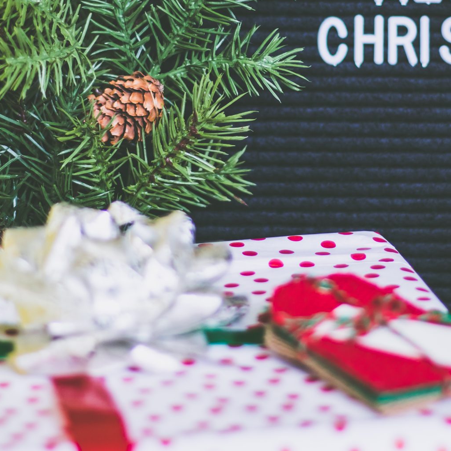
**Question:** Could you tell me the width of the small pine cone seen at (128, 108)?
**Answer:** About 2.7 cm.

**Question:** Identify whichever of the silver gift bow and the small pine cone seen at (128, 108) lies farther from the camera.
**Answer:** The small pine cone.

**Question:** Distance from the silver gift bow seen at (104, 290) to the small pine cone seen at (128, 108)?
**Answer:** About 13.6 cm.

